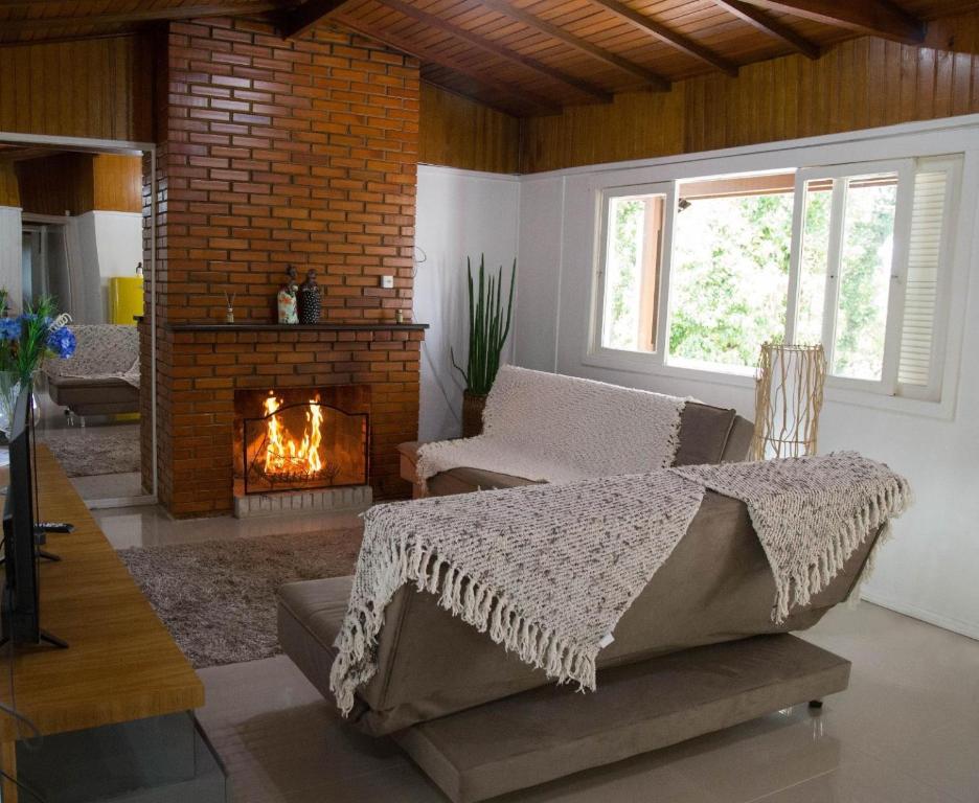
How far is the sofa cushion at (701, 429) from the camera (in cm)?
439.1
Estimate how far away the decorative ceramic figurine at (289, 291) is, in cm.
540.6
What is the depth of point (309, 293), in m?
5.449
